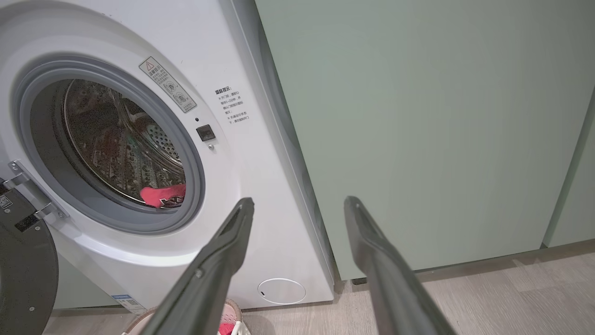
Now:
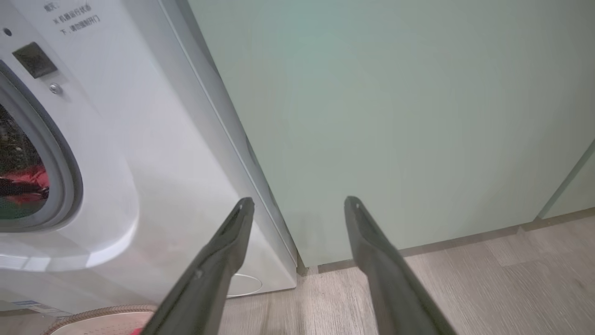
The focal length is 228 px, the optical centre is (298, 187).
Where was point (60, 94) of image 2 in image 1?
[212, 149]
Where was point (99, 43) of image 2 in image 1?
[245, 127]
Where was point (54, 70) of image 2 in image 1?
[213, 137]
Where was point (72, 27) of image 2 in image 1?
[235, 120]
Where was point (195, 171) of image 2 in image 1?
[276, 194]
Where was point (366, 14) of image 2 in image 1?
[378, 111]
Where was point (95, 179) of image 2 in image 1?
[212, 198]
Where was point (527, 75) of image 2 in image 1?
[489, 136]
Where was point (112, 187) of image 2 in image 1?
[221, 204]
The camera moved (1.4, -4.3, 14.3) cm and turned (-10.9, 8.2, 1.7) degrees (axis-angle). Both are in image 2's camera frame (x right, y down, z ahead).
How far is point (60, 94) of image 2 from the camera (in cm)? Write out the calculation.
In image 1: (212, 149)
Lens distortion: too large to triangulate
Estimated depth ≈ 18.9 cm
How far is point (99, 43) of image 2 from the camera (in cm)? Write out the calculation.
In image 1: (245, 127)
Lens distortion: too large to triangulate
Estimated depth ≈ 15.1 cm
